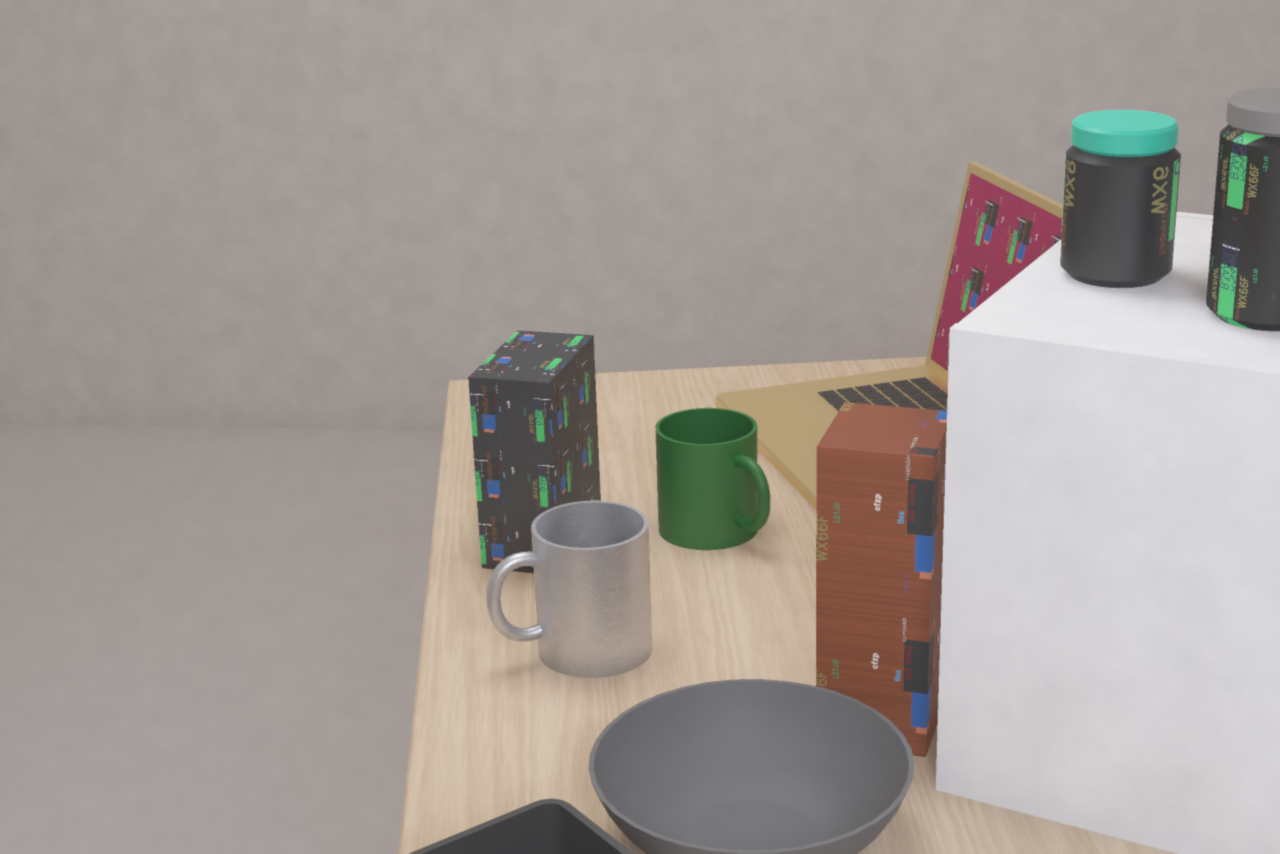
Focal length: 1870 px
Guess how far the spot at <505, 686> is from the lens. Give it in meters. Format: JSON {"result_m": 1.30}
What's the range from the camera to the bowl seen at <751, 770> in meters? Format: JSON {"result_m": 1.17}
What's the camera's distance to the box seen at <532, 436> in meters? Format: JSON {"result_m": 1.42}
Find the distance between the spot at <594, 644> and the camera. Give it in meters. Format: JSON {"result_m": 1.30}
